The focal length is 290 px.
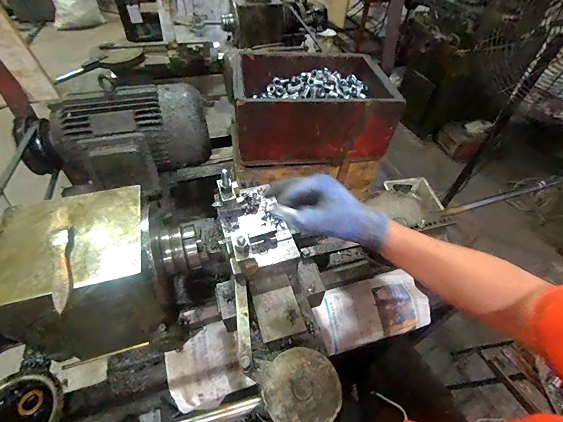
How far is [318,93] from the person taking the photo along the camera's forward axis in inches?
27.19

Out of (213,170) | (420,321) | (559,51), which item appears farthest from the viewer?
(559,51)

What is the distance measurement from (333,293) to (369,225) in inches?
12.73

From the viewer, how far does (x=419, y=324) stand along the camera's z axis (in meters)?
0.630

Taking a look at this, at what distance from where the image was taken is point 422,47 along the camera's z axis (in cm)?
198.7

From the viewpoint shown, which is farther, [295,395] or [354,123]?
[354,123]

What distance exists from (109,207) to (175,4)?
258.5cm

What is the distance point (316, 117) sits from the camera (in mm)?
596

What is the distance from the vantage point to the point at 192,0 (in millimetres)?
2354

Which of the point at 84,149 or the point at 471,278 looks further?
the point at 84,149

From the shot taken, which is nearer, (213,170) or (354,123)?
(354,123)

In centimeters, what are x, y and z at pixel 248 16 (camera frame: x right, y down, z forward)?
(-12.3, -73.1, 110.0)

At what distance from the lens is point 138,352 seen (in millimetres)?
539

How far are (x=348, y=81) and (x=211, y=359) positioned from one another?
70.2cm

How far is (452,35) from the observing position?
181.9 centimetres

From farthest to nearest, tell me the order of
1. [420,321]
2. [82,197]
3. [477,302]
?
[420,321], [82,197], [477,302]

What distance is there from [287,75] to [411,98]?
6.879ft

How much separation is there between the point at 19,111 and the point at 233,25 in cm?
77.8

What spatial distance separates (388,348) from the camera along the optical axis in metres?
0.628

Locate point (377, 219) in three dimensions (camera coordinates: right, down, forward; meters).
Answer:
(0.109, 0.010, 0.334)

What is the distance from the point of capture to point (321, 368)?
1.303ft

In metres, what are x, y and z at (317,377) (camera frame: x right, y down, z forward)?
(0.048, 0.221, 0.389)

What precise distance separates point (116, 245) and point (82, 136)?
34.7 centimetres
